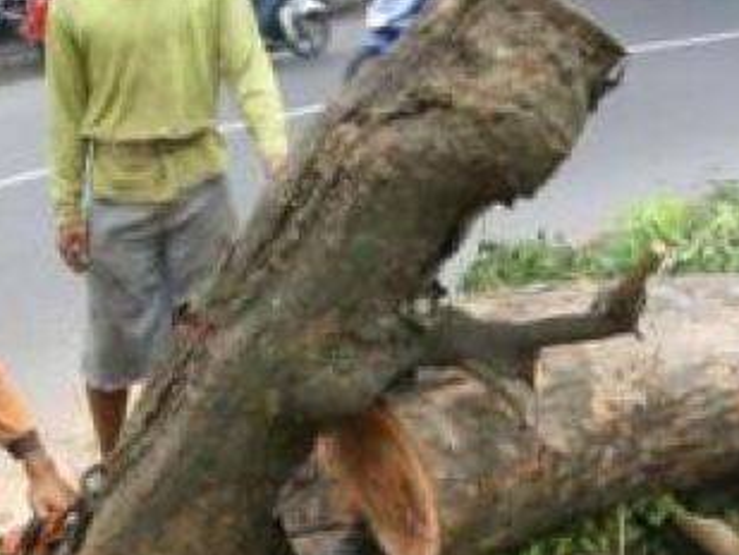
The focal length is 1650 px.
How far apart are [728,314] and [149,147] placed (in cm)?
180

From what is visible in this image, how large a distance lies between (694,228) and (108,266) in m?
3.06

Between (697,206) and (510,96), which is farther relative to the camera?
(697,206)

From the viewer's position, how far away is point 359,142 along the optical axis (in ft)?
12.2

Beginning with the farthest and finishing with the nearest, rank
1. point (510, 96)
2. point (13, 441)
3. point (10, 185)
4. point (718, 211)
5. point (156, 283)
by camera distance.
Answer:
point (10, 185) > point (718, 211) > point (156, 283) > point (13, 441) > point (510, 96)

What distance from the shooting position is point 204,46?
495cm

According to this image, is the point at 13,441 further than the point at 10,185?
No

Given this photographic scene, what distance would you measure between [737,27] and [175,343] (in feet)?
45.9

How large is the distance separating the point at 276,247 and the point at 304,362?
0.90 ft

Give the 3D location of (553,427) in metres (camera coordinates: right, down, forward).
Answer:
(0.46, 0.38, 4.16)

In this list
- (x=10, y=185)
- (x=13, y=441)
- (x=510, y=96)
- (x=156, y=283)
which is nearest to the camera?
(x=510, y=96)

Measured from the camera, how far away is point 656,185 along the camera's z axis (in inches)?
398

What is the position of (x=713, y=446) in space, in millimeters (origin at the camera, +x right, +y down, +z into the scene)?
(956, 468, 4550)

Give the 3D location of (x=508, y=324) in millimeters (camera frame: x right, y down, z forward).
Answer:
(330, 111, 3918)

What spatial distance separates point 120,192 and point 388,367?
60.0 inches

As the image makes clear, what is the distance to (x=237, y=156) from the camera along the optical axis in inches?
447

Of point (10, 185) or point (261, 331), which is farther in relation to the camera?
point (10, 185)

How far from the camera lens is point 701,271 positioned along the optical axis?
6.37 meters

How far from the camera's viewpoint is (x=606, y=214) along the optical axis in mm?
9468

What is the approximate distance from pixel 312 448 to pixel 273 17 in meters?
11.7

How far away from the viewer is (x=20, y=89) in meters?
16.4

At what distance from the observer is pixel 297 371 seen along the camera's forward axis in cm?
386

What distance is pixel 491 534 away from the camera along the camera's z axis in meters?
3.97
